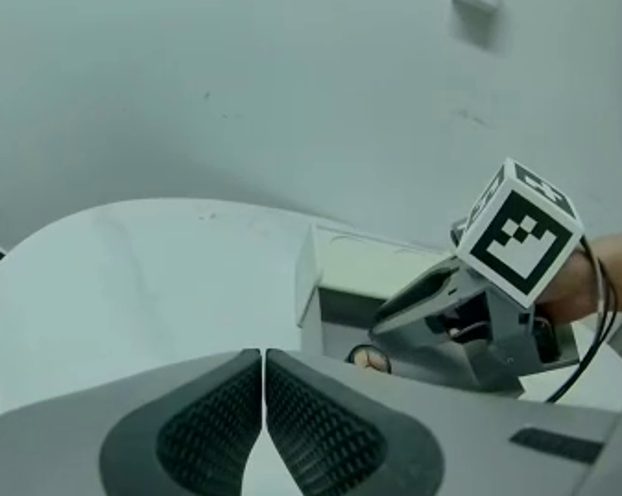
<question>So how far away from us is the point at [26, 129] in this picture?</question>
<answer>approx. 0.576 m</answer>
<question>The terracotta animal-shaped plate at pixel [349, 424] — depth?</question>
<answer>no terracotta animal-shaped plate in view</answer>
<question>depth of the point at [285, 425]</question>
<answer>approx. 0.094 m</answer>
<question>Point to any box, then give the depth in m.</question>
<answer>[375, 277], 0.351 m</answer>
